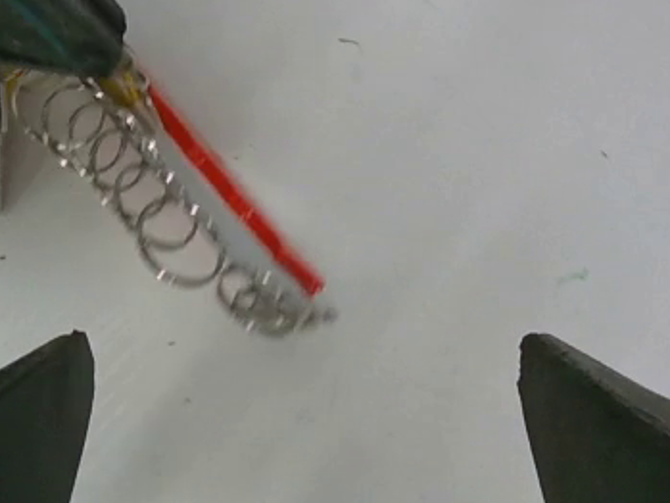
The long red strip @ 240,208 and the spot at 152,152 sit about 37 mm from each other.
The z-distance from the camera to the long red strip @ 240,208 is 274 mm.
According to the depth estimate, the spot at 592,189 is 331 mm from the camera.
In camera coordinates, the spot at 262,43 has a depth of 285 mm.
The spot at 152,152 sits 265 mm from the camera.
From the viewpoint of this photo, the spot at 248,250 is 273 mm away.
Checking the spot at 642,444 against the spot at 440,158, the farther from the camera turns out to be the spot at 440,158.
